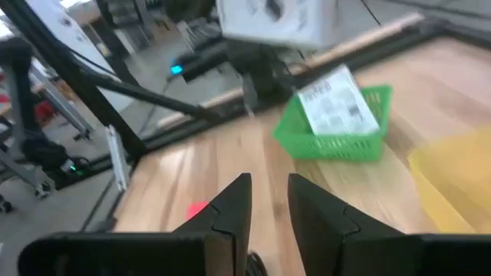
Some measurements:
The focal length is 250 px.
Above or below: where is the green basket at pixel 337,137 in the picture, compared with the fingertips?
above
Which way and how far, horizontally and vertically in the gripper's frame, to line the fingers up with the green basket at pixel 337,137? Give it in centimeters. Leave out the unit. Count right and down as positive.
10.5, 5.3
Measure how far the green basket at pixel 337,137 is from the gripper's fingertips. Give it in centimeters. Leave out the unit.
23.4
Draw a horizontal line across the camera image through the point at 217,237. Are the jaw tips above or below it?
above
